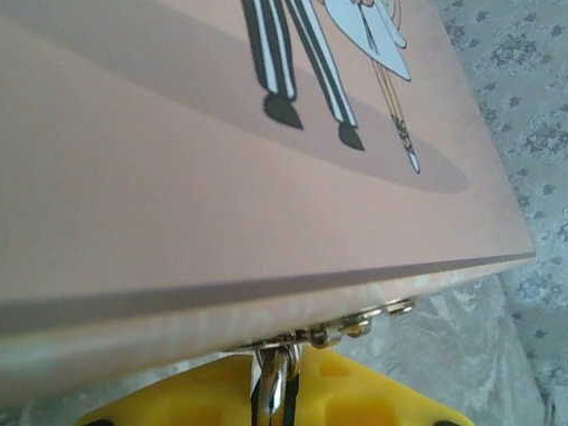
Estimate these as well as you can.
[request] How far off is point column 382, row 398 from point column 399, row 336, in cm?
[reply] 21.3 cm
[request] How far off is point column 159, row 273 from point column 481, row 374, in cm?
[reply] 40.0 cm
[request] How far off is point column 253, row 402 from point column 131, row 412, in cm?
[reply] 1.9 cm
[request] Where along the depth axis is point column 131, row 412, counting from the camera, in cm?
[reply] 6.4 cm
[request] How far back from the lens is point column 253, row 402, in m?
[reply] 0.068 m
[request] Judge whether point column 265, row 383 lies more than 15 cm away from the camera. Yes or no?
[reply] no
